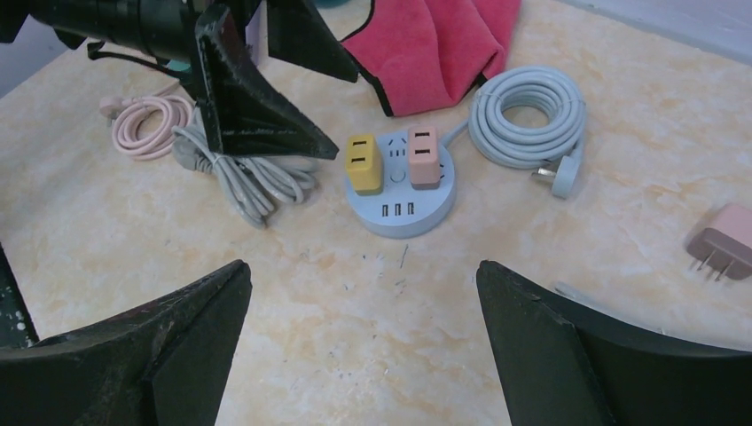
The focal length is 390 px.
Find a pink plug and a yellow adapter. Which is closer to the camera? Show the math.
Pink plug: pixel (719, 246), depth: about 29.1 cm
Yellow adapter: pixel (364, 163), depth: about 33.2 cm
Compare the depths: 29.1 < 33.2
Answer: pink plug
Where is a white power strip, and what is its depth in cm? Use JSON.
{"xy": [400, 213], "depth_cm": 35.5}
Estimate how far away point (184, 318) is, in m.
0.095
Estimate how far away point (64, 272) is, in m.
0.448
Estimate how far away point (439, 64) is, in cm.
42.5
